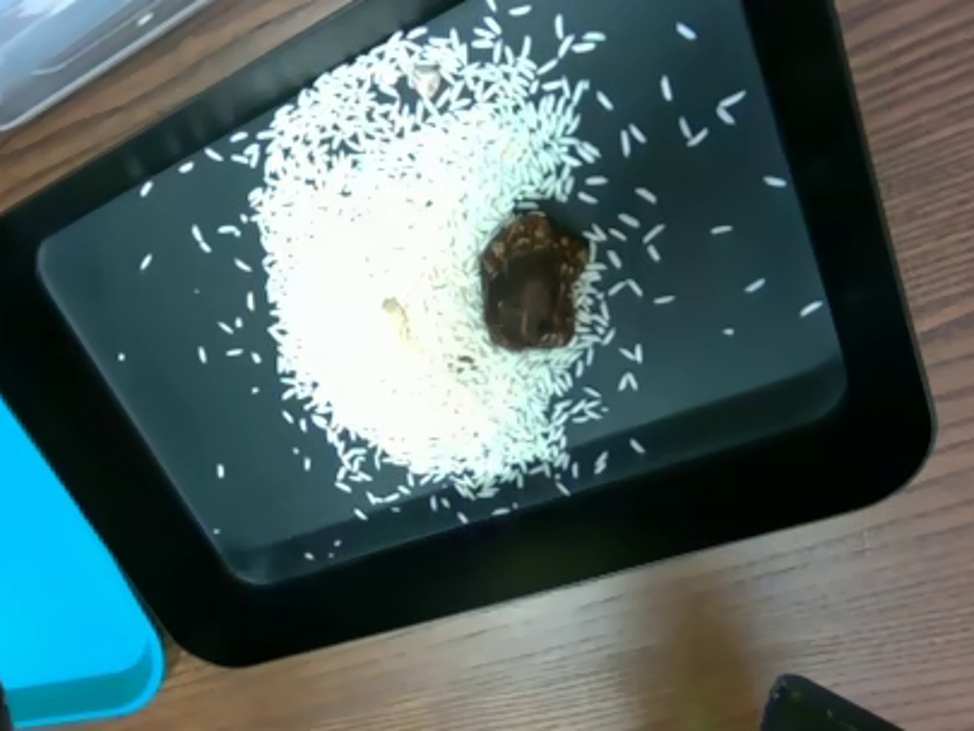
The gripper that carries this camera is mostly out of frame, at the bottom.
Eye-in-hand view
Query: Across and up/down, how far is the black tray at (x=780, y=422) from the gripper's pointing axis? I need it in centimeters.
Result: right by 13.4 cm and down by 3.6 cm
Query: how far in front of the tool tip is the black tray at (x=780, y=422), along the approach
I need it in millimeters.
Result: 169 mm
